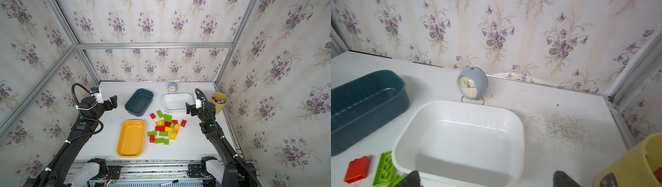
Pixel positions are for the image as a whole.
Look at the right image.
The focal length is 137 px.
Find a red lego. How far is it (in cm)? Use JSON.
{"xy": [357, 170], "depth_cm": 28.0}
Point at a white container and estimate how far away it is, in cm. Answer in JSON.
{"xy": [463, 143], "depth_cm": 33.0}
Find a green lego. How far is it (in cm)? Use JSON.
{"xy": [384, 169], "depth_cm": 28.6}
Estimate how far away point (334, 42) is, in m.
0.646
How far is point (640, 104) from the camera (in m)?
0.399
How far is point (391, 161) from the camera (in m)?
0.298
